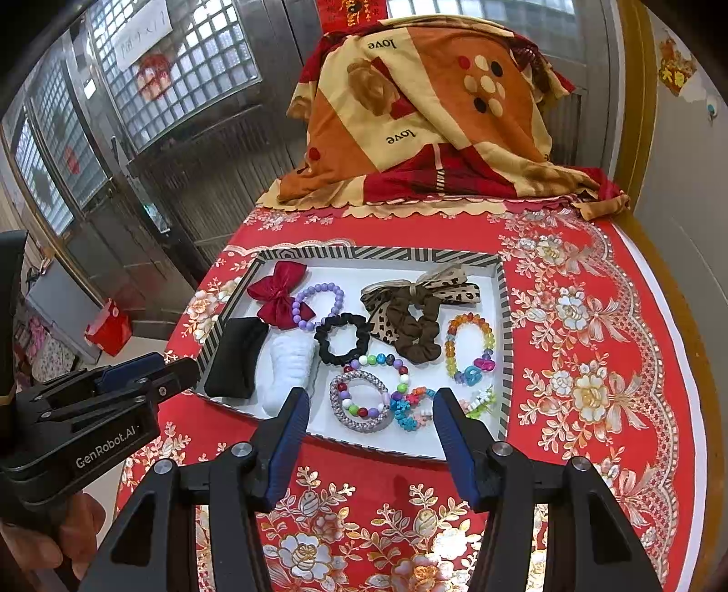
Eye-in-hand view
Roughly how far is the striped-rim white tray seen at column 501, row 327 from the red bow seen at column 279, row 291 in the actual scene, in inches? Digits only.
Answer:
10.4
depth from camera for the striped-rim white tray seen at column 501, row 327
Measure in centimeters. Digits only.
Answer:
26.0
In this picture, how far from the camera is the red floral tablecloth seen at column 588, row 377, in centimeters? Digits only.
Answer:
22.0
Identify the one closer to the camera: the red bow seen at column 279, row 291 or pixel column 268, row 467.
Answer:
pixel column 268, row 467
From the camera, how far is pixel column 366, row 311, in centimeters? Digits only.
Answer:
32.3
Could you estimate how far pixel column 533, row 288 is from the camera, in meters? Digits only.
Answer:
0.301
